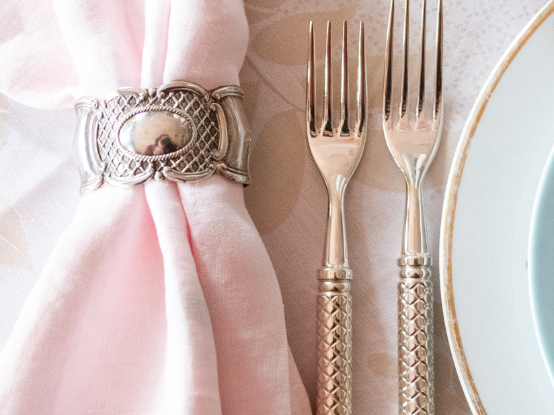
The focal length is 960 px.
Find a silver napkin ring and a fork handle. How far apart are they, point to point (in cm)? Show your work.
Silver napkin ring: at (162, 135), depth: about 33.4 cm
Fork handle: at (415, 401), depth: about 34.8 cm
Gap across the image: about 13.0 cm
Depth gap = 34.8 - 33.4 = 1.4 cm
Total distance = sqrt(gap across the image^2 + depth gap^2) = sqrt(13.0^2 + 1.4^2) = 13.1 cm
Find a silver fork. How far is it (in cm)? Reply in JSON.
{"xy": [416, 280], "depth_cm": 35.3}
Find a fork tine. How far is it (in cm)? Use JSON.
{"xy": [388, 65], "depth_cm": 36.9}
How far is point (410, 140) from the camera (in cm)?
36.5
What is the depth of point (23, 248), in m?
0.380
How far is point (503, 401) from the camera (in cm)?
33.7
